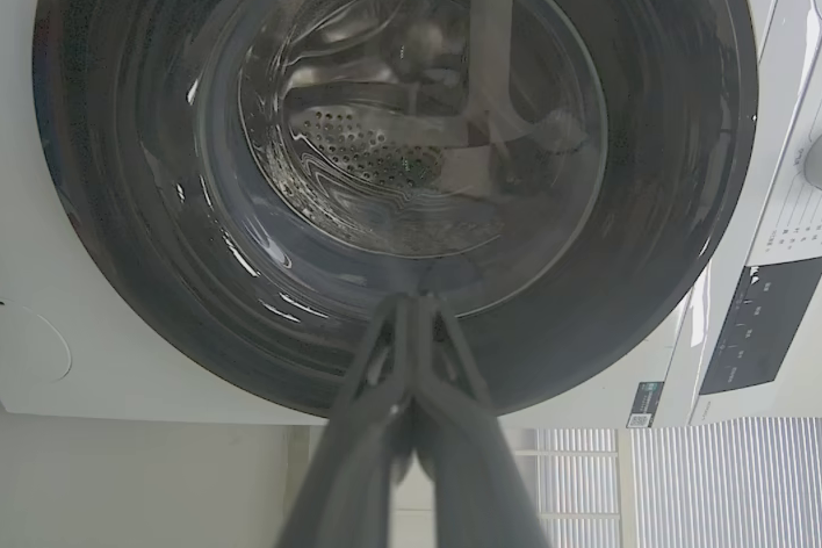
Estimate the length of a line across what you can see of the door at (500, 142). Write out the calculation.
Actual span ≈ 49.0 cm
Edge pixels: (42, 142), (751, 142)
Span in pixels = 751 − 42 = 709 px
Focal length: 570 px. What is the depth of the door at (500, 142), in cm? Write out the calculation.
Depth = focal length × actual span / span in pixels = 570 × 49.0 / 709 = 39.4 cm
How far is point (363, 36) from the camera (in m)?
0.427
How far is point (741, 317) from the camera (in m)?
0.516
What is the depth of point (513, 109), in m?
0.444
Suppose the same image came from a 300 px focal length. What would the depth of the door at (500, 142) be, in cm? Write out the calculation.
Depth = focal length × actual span / span in pixels = 300 × 49.0 / 709 = 20.7 cm
